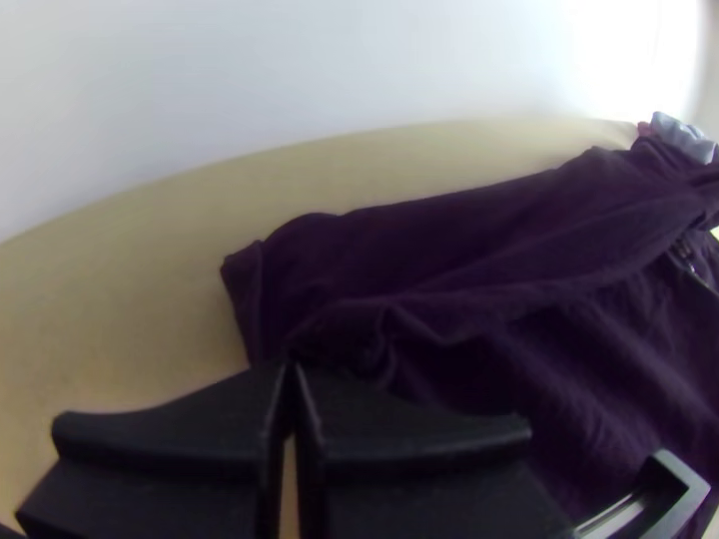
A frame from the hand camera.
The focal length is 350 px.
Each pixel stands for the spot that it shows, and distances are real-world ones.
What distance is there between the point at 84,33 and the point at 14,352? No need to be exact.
I'd say 323mm.
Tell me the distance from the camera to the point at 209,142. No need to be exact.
I'd say 370mm.
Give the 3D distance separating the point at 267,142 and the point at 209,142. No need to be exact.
Approximately 74mm.
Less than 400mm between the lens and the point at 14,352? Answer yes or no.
Yes
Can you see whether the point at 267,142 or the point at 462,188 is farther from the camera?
The point at 267,142, by depth.
